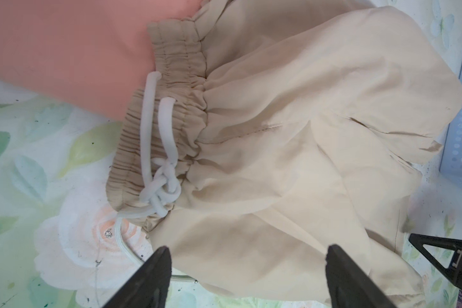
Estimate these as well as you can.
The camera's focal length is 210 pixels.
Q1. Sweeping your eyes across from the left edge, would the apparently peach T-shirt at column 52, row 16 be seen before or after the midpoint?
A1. Before

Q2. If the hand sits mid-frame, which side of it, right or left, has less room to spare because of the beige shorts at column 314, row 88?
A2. Right

